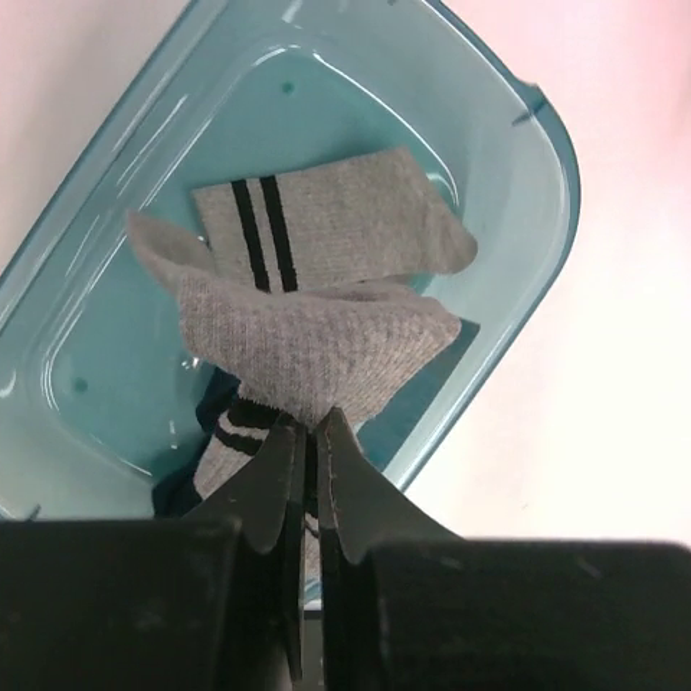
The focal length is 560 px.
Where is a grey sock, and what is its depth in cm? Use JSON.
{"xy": [356, 219], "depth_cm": 36.2}
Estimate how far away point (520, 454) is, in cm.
45.9
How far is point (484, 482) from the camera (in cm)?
45.7
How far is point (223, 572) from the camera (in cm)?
3.7
